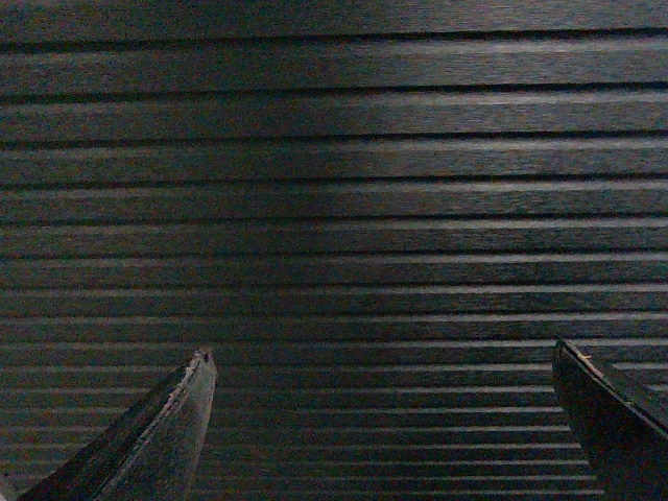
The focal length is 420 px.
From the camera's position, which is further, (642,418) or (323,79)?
(323,79)

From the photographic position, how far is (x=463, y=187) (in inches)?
9.41

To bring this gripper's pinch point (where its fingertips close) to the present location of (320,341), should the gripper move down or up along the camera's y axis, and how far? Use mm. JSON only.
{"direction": "down", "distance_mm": 37}

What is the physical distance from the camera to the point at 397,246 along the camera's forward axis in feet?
0.84

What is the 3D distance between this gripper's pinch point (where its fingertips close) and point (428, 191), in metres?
0.16

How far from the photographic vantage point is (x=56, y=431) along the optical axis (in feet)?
1.13

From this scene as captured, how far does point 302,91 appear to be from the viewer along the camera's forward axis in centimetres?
21.5

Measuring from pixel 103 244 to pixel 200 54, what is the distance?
0.13 meters

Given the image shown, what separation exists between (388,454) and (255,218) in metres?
0.24

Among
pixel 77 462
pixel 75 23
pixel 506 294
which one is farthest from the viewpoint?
pixel 506 294

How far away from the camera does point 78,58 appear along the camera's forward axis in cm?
20.9

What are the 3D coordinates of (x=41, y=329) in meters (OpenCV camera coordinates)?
(-0.217, 0.051, 0.297)

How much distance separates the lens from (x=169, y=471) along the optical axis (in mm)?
79

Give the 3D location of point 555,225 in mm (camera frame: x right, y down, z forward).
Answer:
(126, -19, 249)

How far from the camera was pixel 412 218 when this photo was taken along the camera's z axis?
9.89 inches

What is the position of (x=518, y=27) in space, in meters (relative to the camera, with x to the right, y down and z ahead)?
(0.084, -0.111, 0.200)

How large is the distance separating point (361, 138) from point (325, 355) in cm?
15.6

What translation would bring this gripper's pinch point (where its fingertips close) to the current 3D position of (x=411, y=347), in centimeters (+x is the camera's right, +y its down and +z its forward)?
(4.0, 4.1, 19.8)

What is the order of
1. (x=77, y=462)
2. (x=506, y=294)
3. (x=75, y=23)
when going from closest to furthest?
1. (x=77, y=462)
2. (x=75, y=23)
3. (x=506, y=294)

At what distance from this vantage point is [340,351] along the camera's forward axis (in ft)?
0.98

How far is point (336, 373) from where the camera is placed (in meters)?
0.31

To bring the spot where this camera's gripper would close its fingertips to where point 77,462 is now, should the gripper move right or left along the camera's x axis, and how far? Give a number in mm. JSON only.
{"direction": "left", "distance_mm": 51}

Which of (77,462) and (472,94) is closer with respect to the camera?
(77,462)

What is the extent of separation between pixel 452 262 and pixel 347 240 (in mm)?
68

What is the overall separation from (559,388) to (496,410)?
0.846 ft

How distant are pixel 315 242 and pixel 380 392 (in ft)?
0.45

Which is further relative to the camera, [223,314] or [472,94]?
[223,314]
